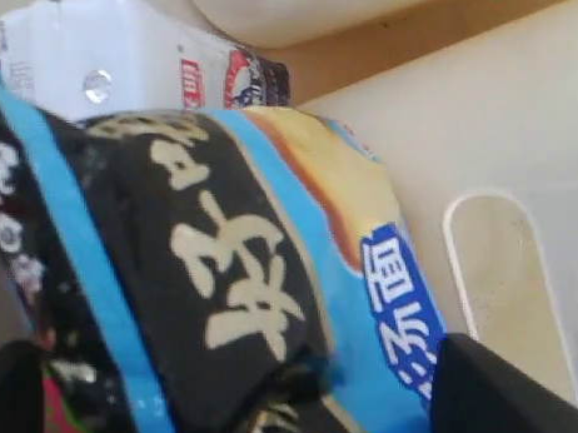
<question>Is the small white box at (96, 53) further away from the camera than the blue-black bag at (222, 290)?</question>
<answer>Yes.</answer>
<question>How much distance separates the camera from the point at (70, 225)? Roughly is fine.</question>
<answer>Around 3 inches.</answer>
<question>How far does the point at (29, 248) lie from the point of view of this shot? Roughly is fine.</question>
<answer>Around 3 inches.</answer>
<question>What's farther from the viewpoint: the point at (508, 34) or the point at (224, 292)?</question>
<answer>The point at (508, 34).</answer>
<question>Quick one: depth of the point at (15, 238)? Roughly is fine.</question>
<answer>Around 3 inches.</answer>
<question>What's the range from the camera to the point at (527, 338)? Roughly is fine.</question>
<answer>Around 8 inches.</answer>
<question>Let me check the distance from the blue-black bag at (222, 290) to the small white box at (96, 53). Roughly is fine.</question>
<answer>Around 3 inches.</answer>
